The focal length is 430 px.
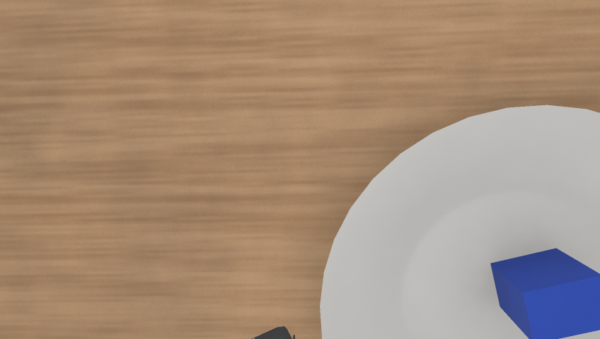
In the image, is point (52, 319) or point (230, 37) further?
point (52, 319)

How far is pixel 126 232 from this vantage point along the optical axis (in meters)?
0.240

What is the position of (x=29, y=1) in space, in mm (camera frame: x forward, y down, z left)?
(225, -87, 141)

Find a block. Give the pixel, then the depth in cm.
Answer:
(548,294), 19.1 cm

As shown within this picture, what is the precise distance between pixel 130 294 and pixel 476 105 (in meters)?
0.214

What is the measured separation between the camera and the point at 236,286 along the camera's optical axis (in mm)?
242

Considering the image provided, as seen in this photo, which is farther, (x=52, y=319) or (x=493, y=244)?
(x=52, y=319)

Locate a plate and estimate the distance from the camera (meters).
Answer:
[464, 225], 0.227 meters

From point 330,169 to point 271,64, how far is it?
0.063m

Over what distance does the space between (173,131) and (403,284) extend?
0.485 ft

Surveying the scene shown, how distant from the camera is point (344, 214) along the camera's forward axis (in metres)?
0.233

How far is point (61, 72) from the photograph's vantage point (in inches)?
9.04

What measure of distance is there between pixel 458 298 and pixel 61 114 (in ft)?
0.770

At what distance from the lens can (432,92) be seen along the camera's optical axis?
222 mm

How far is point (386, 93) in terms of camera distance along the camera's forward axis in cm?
22.3

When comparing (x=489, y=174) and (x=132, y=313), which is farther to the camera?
(x=132, y=313)

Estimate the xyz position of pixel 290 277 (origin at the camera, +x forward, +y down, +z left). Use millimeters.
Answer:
(239, 60, 5)

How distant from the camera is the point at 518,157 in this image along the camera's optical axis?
213 mm

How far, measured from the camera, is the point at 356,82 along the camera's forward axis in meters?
0.223
